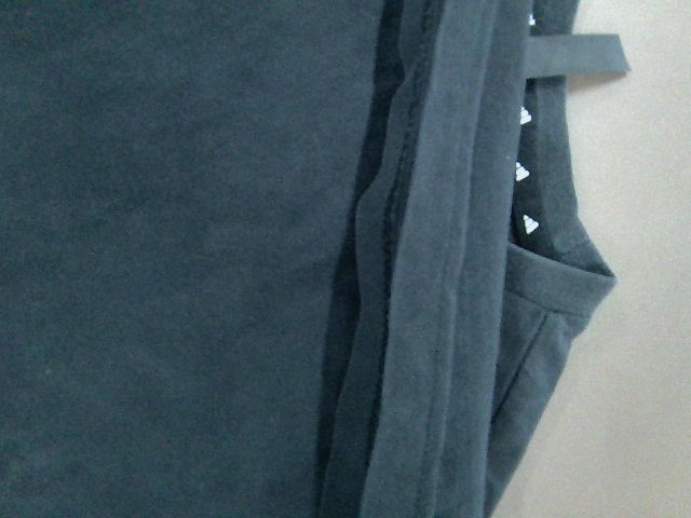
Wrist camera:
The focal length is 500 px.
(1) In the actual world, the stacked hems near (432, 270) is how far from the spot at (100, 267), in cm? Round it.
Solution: 10 centimeters
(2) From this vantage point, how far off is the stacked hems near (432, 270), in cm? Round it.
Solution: 16 centimeters
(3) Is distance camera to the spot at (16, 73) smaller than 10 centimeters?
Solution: No
